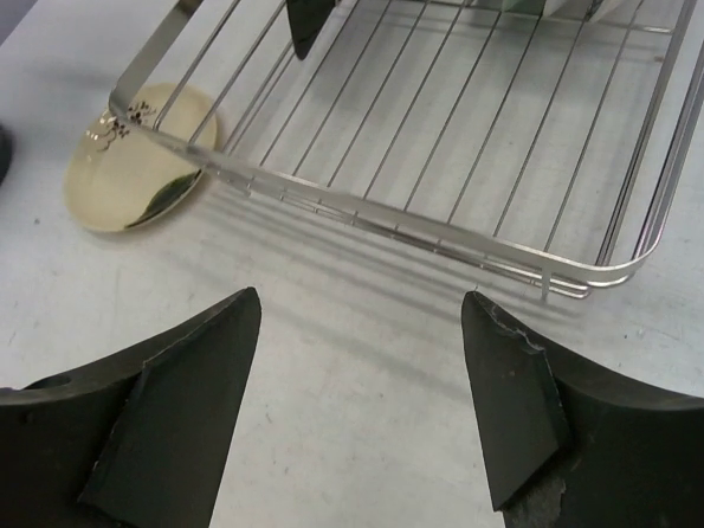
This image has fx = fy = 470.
Prompt: How far do I shift left or right to line up with the white plate seen at 124,179?
A: 223 millimeters to the right
B: 223 millimeters to the left
Response: B

Prompt: What is the depth gap between the gripper fingertips and the white plate seen at 124,179, along the approach direction only?
A: 103 millimeters
B: 226 millimeters
C: 47 millimeters
Response: B

